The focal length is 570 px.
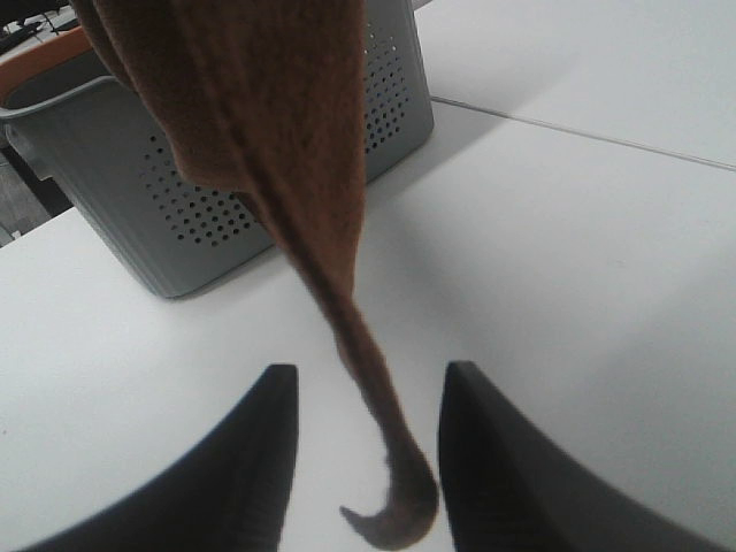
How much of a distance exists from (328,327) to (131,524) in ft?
0.91

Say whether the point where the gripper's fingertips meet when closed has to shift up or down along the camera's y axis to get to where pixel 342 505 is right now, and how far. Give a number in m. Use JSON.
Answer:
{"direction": "down", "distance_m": 0.084}

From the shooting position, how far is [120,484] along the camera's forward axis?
31.5 centimetres

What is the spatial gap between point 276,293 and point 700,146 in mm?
272

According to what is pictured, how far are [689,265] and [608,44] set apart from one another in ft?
0.71

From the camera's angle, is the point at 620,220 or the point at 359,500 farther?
the point at 620,220

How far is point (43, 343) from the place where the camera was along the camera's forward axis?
16.38 inches

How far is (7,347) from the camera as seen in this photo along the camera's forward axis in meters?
0.43

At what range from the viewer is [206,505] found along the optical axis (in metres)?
0.07

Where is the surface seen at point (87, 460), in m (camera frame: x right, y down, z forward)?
(-0.161, 0.117, 0.333)

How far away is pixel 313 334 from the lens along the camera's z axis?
1.116ft

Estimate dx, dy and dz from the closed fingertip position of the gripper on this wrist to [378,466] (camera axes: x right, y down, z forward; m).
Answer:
(0.005, 0.069, 0.154)

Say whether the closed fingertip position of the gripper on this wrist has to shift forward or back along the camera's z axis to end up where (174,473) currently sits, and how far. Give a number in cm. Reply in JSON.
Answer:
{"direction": "back", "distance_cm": 4.3}

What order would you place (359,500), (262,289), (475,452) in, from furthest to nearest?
(262,289)
(359,500)
(475,452)

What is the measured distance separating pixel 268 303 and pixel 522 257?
16.0 centimetres

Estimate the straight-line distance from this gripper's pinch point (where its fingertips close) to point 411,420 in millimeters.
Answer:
173

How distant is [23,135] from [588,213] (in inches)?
12.64

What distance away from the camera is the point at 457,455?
0.10 meters

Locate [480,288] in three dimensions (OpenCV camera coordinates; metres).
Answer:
(0.063, 0.018, 0.324)

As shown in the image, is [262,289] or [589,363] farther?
[262,289]

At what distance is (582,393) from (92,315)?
335 mm

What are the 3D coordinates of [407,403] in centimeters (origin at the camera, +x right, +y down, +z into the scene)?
(2.0, 7.4, 29.1)

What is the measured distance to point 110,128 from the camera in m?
0.33

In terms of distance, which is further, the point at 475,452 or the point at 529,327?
the point at 529,327

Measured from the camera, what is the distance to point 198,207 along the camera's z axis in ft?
1.23

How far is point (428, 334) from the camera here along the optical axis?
315mm

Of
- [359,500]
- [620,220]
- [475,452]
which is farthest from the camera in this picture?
[620,220]
